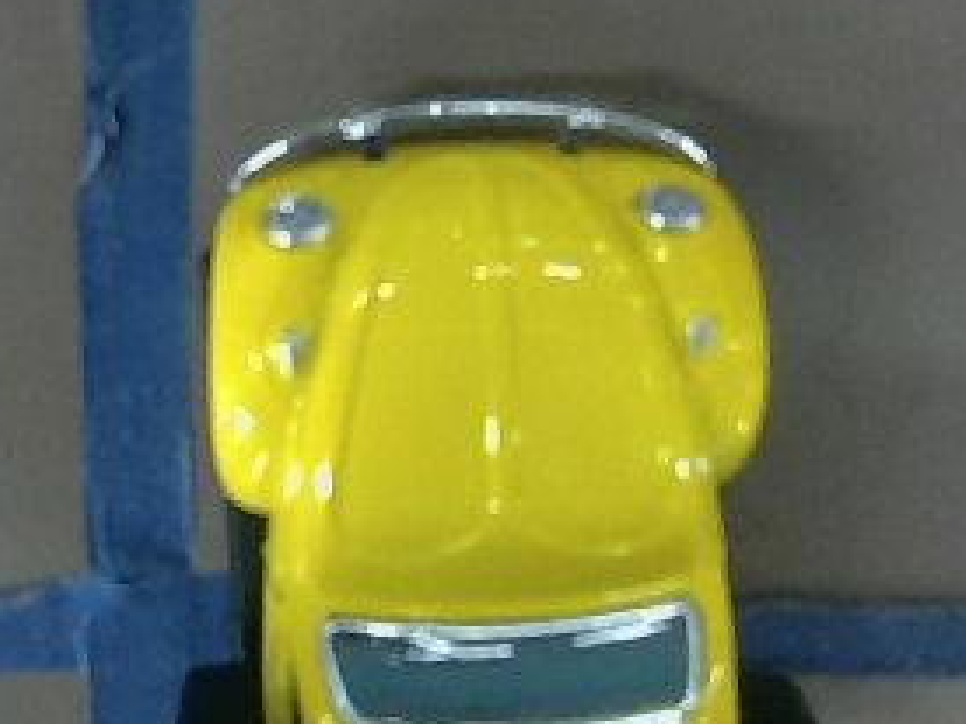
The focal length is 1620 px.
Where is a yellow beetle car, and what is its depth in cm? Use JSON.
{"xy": [488, 327], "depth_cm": 12.7}
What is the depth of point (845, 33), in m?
0.156
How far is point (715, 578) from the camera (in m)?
0.125
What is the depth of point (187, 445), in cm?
15.7
